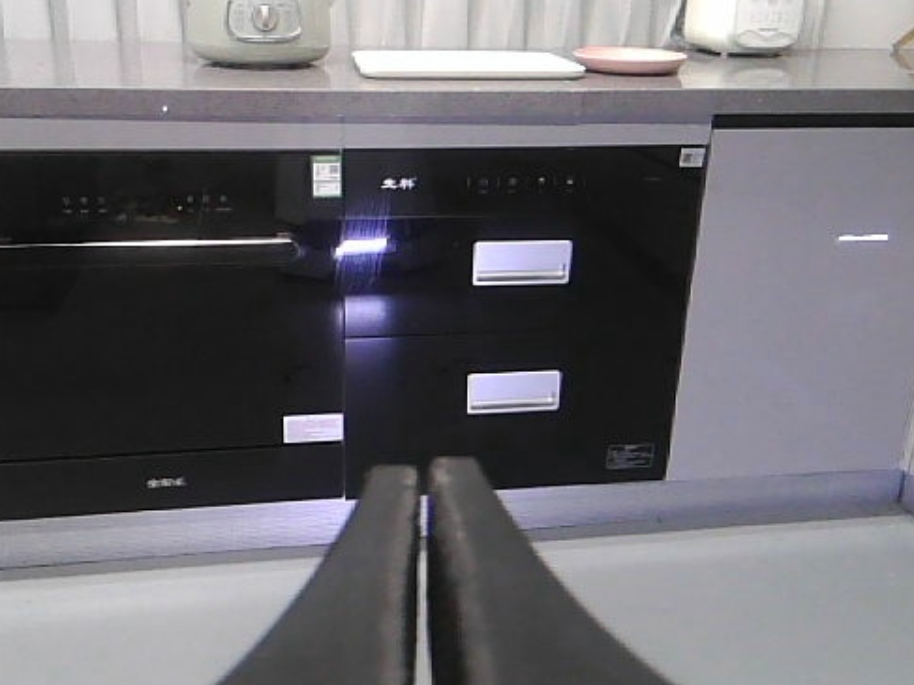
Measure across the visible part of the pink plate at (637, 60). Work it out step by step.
Real size ≈ 17.7 cm
Endpoints: (578, 60), (684, 60)
Size in the image = 684 - 578 = 106 px
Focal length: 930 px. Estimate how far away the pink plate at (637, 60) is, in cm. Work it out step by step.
Depth = focal length * real size / size in the image = 930 * 17.7 / 106 = 155.3 cm
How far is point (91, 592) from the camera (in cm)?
155.3
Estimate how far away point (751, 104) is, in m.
1.466
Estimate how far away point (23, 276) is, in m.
1.390
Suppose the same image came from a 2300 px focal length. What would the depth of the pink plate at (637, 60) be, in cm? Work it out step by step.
Depth = focal length * real size / size in the image = 2300 * 17.7 / 106 = 384.1 cm
